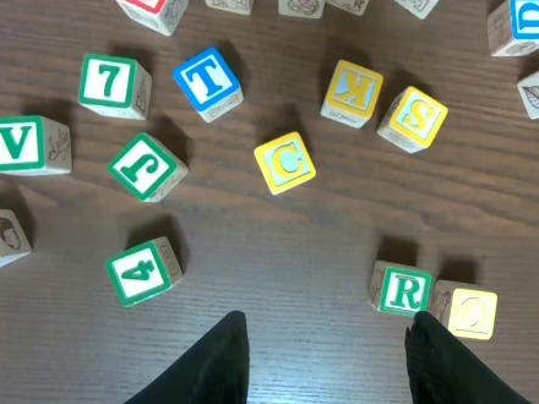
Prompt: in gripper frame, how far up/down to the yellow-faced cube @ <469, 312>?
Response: In the gripper's frame, the vertical correction needed to align with the yellow-faced cube @ <469, 312> is 10.5 centimetres down.

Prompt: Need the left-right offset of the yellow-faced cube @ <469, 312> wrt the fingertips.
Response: Measured left/right from the fingertips, the yellow-faced cube @ <469, 312> sits 9.2 centimetres right.

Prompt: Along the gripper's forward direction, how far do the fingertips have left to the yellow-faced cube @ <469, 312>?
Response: The approach depth from the fingertips to the yellow-faced cube @ <469, 312> is about 12.1 centimetres.

